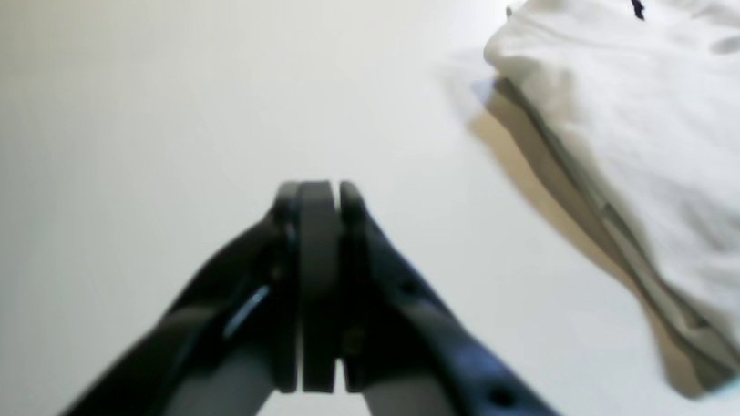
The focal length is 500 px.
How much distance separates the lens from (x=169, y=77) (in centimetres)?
33.6

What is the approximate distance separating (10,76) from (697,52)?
1.424ft

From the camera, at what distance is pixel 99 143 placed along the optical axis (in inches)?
11.19

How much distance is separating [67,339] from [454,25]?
0.333m

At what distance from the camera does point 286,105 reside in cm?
31.5

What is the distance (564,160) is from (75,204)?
258 millimetres

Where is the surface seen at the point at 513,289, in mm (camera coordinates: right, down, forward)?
(60, 35, 218)

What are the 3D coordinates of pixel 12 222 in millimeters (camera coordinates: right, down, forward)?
(-185, 7, 237)

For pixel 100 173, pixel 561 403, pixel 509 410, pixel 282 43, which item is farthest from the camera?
pixel 282 43

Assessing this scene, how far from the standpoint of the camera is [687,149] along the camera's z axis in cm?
23.5

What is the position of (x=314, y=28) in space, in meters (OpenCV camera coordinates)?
(-0.044, -0.137, 0.385)

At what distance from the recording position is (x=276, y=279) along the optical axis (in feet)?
0.295

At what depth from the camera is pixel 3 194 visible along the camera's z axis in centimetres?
25.1

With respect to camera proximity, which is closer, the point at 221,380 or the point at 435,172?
the point at 221,380

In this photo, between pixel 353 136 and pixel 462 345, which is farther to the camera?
pixel 353 136

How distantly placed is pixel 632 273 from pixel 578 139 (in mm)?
67

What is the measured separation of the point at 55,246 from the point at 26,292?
0.028 m

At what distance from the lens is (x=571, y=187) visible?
0.264 m

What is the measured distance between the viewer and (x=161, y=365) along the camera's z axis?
0.064 metres

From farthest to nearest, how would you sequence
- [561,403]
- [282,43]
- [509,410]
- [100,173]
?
[282,43] → [100,173] → [561,403] → [509,410]

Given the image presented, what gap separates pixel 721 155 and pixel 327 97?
20.4cm

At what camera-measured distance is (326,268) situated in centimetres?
9.6

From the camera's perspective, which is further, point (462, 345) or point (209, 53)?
point (209, 53)
